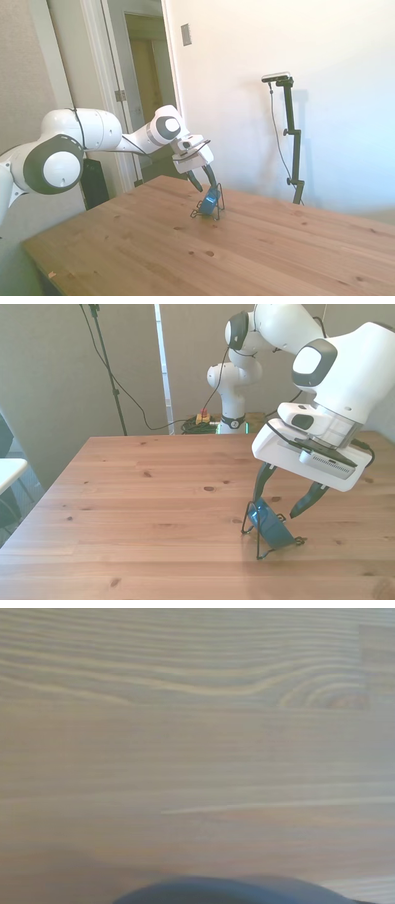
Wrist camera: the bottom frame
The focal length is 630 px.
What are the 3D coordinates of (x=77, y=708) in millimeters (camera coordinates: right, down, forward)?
(-48, -19, 261)

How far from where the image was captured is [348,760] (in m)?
0.301

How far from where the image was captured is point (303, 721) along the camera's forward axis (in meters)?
0.298

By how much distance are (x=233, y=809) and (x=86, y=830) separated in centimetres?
6.4

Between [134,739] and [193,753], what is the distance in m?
0.026

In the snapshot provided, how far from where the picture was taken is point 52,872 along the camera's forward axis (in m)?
0.241

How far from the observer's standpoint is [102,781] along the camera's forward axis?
0.257 m

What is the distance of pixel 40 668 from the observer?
0.851ft

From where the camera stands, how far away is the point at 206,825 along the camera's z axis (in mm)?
268

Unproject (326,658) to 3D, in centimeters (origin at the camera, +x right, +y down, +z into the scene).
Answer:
(6.3, -4.7, 31.1)

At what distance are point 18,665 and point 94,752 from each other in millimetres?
45

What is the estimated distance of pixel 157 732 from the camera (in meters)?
0.270

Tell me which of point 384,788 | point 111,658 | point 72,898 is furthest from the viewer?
point 384,788

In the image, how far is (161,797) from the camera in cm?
26.4

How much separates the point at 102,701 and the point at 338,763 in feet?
0.375

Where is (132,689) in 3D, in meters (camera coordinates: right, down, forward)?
(-0.027, -0.028, 0.271)

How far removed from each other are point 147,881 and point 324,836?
0.283 ft

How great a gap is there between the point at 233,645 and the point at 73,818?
109 millimetres

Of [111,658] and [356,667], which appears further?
[356,667]

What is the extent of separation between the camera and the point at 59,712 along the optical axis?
257 millimetres

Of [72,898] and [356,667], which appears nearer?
[72,898]

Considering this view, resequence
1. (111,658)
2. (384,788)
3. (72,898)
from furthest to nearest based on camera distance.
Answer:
(384,788)
(111,658)
(72,898)

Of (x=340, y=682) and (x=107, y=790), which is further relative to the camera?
(x=340, y=682)
